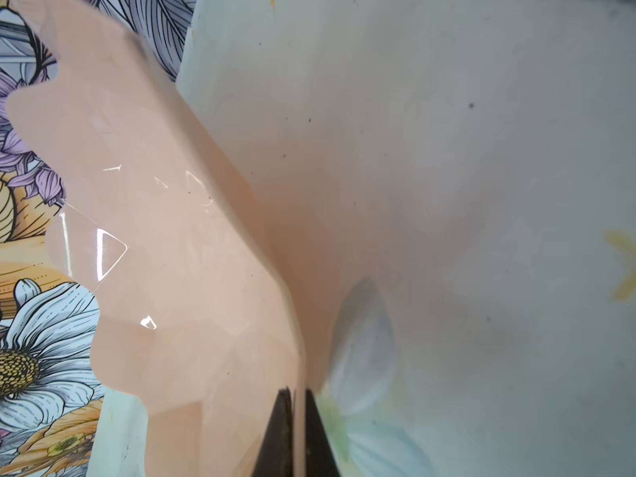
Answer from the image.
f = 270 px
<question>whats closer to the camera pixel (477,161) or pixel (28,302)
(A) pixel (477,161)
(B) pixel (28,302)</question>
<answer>A</answer>
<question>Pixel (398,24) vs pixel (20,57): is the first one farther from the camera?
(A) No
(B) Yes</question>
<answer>A</answer>
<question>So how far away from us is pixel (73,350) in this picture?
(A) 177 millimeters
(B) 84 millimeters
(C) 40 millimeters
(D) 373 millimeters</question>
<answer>D</answer>
